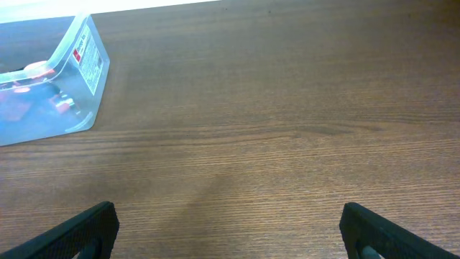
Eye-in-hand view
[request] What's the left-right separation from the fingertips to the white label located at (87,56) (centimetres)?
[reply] Left by 18.3 cm.
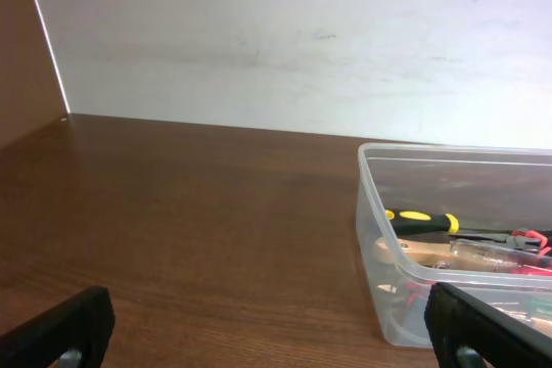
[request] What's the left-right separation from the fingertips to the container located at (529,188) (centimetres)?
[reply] Right by 30.2 cm.
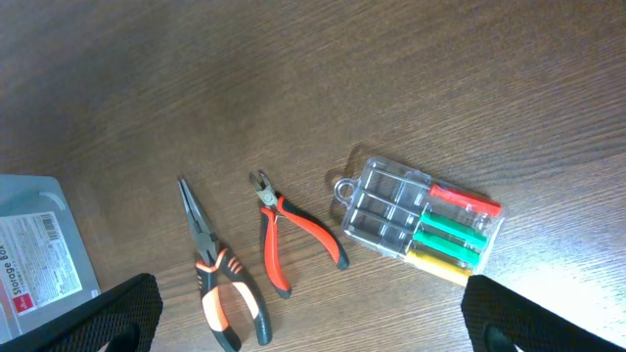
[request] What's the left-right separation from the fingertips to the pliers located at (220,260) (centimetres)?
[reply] Left by 8.1 cm.
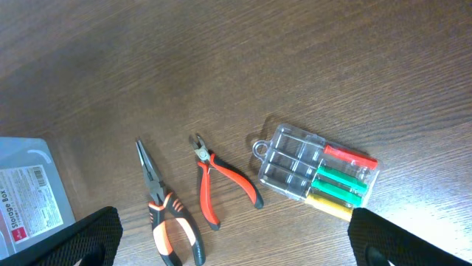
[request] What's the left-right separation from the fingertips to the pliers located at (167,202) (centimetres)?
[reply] Left by 7.9 cm.
